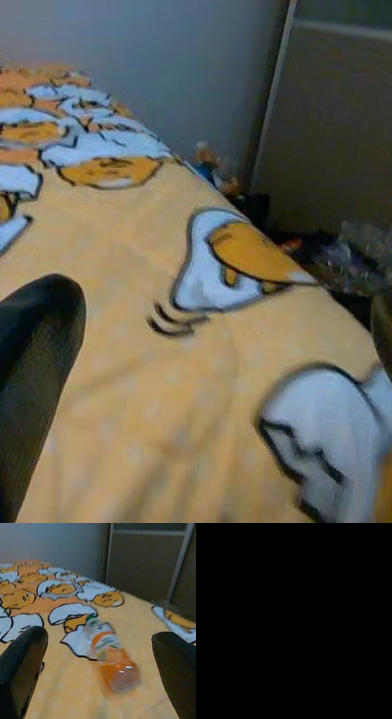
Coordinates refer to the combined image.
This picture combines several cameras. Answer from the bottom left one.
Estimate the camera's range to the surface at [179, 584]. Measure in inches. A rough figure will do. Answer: about 43 in
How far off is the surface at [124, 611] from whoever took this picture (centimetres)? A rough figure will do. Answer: about 49 cm
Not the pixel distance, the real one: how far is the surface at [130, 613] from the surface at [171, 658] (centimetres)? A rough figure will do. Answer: about 40 cm
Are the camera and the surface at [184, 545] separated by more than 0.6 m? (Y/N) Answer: Y
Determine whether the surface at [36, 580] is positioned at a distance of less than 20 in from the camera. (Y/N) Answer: N
